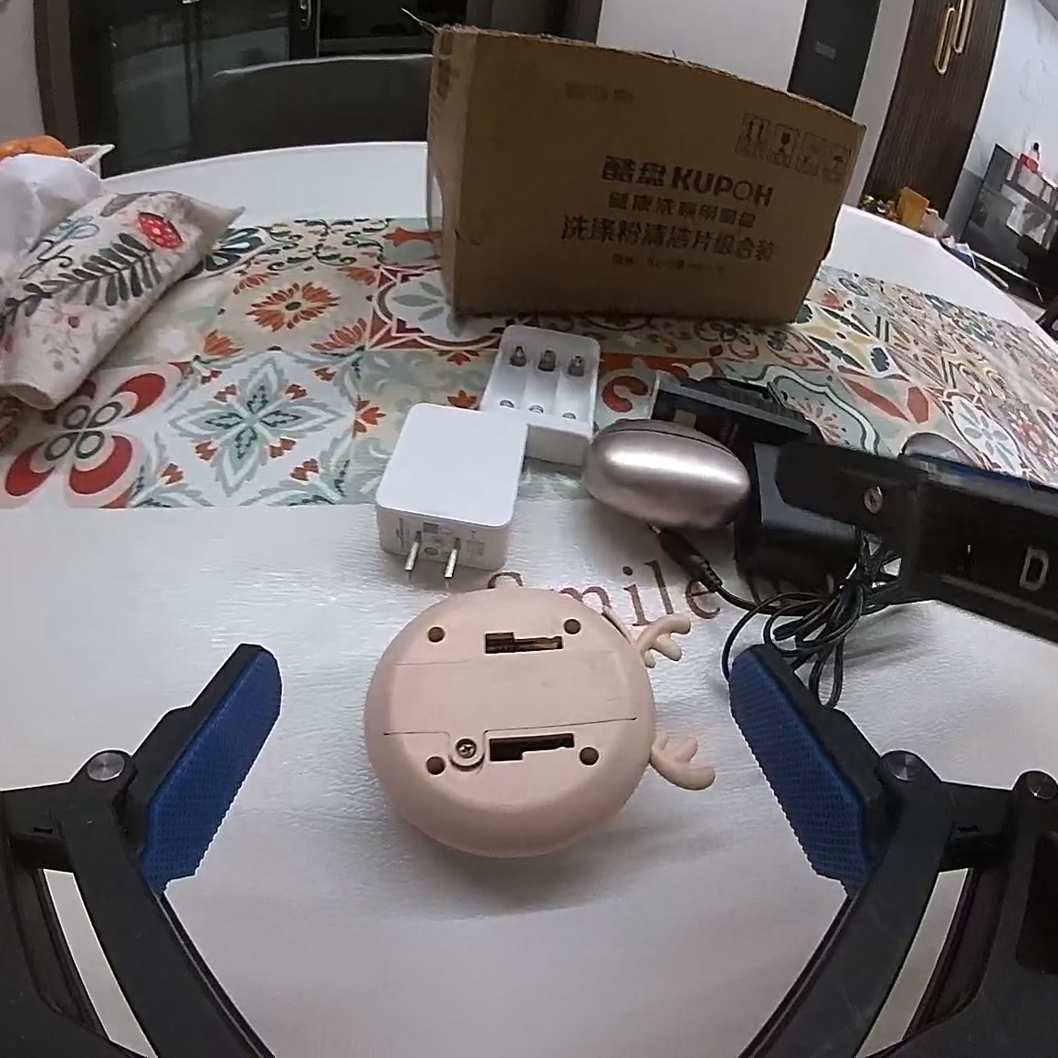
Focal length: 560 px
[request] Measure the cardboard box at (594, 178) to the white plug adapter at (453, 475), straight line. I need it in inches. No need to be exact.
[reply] About 6 inches
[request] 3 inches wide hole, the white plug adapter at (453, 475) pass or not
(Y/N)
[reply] Y
